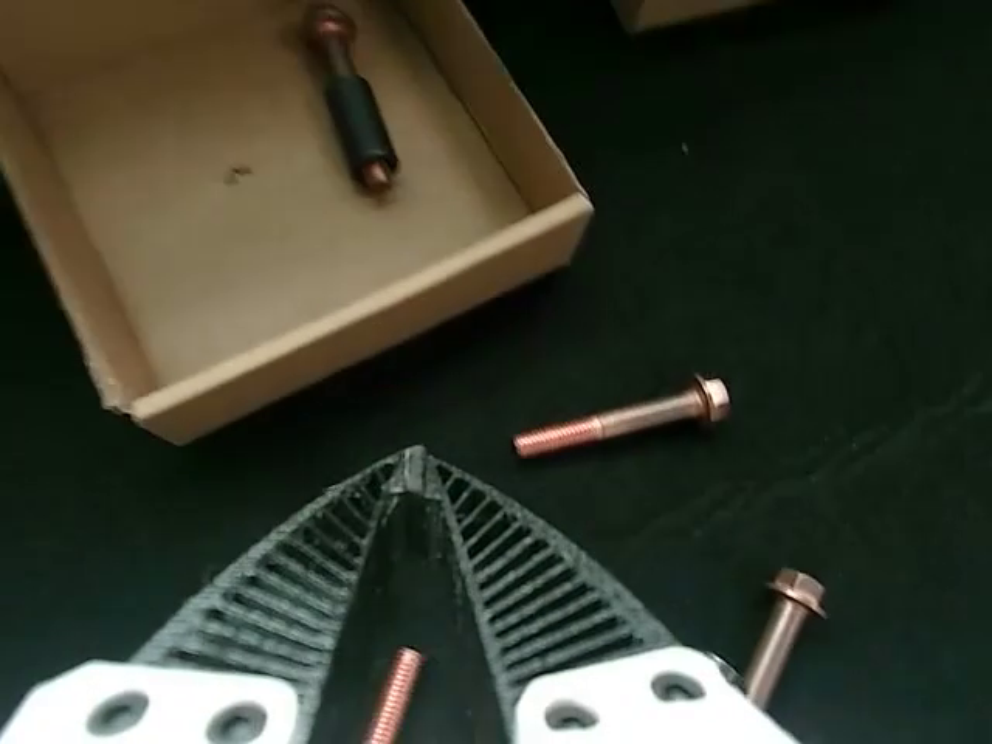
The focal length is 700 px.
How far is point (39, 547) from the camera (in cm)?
19.9
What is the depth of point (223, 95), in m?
0.244
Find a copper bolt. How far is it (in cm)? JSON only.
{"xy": [408, 662], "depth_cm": 19.1}
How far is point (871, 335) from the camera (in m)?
0.246
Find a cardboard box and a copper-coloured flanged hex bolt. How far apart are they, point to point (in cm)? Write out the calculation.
Cardboard box: pixel (225, 272), depth ≈ 22.4 cm
Copper-coloured flanged hex bolt: pixel (704, 402), depth ≈ 21.9 cm
Offset in the image plane ≈ 15.6 cm
Depth offset = 22.4 - 21.9 = 0.5 cm
Distance = √(offset in the image plane² + depth offset²) = √(15.6² + 0.5²) = 15.6 cm
